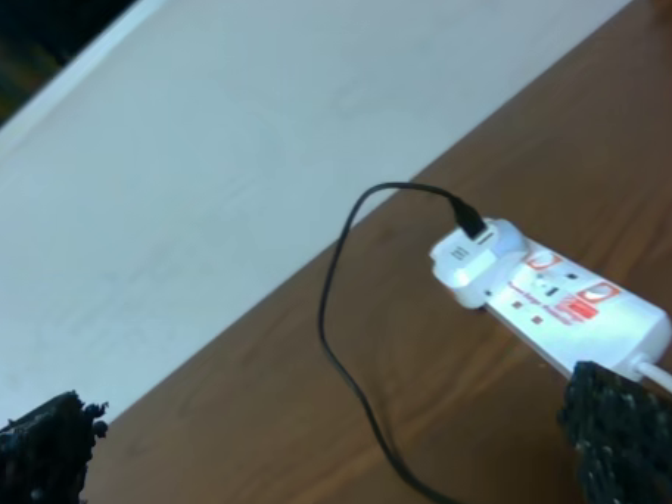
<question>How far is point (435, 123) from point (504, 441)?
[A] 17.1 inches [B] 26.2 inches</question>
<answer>A</answer>
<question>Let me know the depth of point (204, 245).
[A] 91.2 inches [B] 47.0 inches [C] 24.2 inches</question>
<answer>C</answer>
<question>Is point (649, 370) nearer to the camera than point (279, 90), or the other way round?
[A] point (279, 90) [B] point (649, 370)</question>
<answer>B</answer>
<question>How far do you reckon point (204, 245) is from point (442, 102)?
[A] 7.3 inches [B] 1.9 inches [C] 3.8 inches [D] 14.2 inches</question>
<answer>D</answer>
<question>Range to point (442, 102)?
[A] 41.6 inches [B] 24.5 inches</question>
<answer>B</answer>
